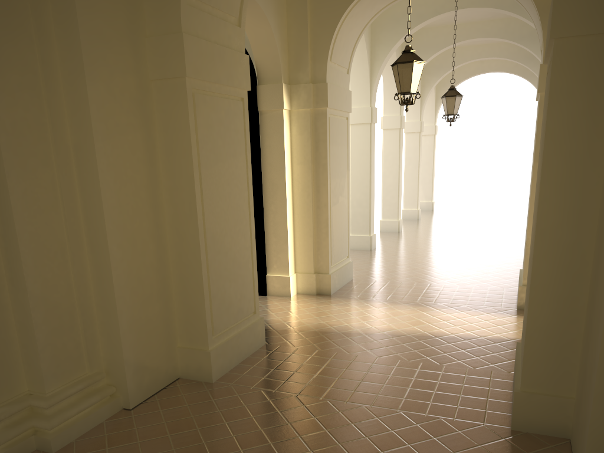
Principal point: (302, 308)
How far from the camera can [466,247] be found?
15328mm

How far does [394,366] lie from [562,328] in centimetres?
244

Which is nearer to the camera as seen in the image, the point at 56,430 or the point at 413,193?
the point at 56,430

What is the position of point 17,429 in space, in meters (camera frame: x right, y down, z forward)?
(-2.73, 1.15, 4.96)

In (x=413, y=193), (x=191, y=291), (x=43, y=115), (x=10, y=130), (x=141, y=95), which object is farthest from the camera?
(x=413, y=193)

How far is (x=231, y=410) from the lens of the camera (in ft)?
19.0

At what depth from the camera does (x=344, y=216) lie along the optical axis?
36.3ft

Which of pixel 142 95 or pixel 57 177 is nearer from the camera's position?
pixel 57 177

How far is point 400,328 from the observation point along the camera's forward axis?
834 centimetres

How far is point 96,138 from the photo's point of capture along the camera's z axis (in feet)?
16.7

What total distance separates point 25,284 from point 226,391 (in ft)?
8.27

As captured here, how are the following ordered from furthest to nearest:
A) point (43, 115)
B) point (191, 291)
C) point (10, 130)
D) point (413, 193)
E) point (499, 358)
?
point (413, 193), point (499, 358), point (191, 291), point (43, 115), point (10, 130)

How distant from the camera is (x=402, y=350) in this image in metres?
7.43

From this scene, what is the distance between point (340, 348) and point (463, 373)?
71.5 inches

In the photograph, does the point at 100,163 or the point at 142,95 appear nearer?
the point at 100,163

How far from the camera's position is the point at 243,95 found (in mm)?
6737

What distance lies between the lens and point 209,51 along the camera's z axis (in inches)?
232

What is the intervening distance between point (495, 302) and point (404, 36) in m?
8.09

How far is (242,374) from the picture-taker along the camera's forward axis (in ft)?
22.2

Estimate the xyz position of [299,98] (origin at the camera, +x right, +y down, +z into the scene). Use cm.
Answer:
(-5, -390, 957)

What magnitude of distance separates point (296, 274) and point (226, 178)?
14.0 ft

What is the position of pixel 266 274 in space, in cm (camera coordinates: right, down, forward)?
(-71, -70, 1052)

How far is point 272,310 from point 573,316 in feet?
18.7
